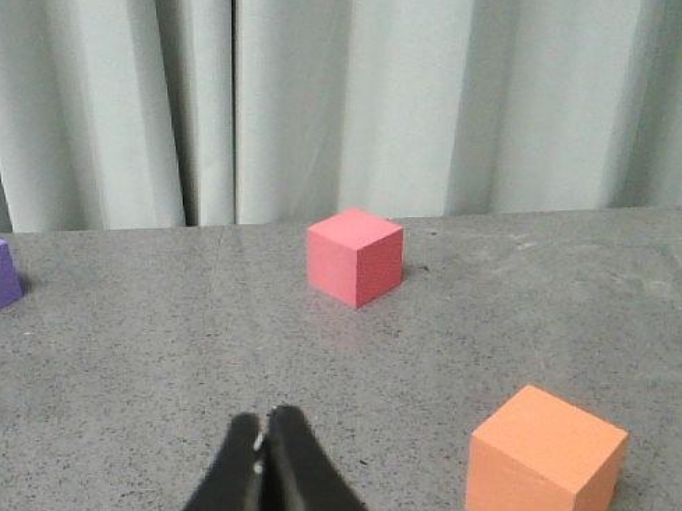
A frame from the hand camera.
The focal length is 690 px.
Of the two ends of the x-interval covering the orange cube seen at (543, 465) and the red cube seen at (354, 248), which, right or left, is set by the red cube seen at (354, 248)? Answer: Left
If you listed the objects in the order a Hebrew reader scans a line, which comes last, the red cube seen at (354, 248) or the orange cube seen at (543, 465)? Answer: The red cube
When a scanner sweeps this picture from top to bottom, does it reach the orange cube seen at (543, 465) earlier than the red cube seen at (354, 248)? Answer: No
